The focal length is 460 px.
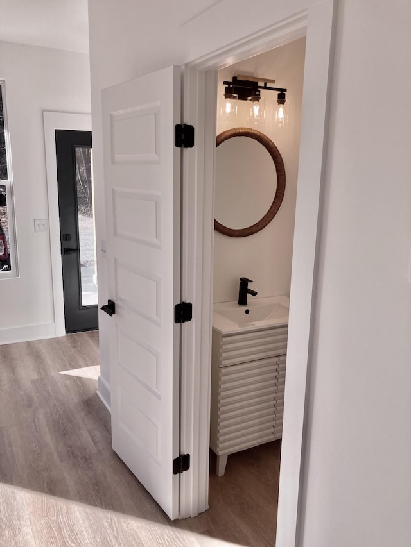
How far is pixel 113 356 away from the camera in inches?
100

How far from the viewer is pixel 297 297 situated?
1.31m

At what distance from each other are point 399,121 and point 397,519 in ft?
3.06

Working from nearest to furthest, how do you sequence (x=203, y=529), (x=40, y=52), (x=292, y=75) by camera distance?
(x=203, y=529), (x=292, y=75), (x=40, y=52)

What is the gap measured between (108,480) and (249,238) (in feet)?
5.19

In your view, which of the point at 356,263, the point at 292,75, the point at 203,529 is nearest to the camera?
the point at 356,263

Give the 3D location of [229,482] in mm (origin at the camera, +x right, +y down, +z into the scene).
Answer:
(129, 1124, 2453)

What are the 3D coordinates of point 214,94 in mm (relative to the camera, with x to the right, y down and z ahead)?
(36, -741, 1891)

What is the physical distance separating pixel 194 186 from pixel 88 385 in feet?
7.29

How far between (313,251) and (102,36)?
208 cm

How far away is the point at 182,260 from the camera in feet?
6.38

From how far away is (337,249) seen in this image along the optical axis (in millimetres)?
1185

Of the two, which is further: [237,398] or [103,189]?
[103,189]

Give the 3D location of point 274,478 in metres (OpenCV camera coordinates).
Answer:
(0.38, 1.12, 2.50)

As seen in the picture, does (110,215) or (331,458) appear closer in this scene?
(331,458)

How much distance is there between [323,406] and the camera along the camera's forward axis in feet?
4.20

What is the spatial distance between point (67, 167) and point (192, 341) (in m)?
2.89

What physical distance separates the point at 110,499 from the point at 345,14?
228cm

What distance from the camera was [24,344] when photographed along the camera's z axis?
4.32m

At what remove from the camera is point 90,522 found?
7.04ft

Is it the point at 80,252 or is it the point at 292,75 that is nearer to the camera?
the point at 292,75

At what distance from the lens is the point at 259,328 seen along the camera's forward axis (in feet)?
7.96

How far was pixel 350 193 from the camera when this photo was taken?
113cm
